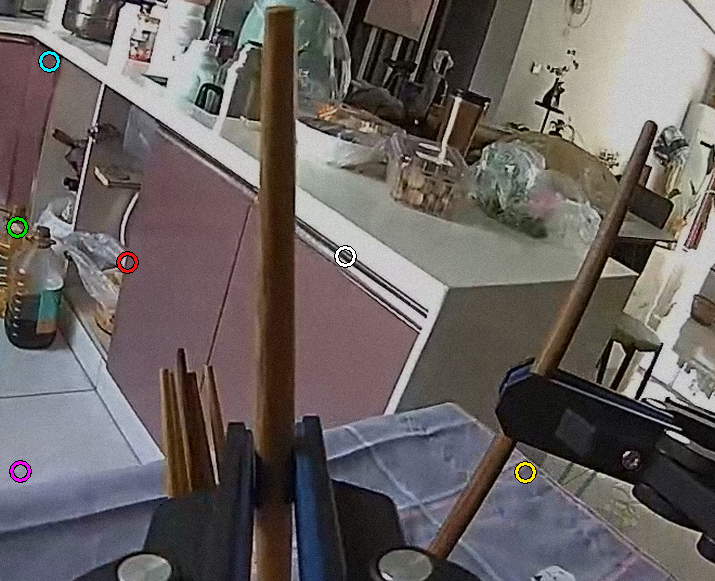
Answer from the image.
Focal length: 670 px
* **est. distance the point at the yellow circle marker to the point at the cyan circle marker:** 2.01 m.
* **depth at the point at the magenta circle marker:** 1.31 m.
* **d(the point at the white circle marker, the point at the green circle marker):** 1.25 m.
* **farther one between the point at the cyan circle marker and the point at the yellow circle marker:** The point at the cyan circle marker.
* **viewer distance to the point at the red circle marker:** 1.50 m.
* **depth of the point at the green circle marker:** 1.74 m.
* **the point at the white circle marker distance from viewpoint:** 0.93 m.
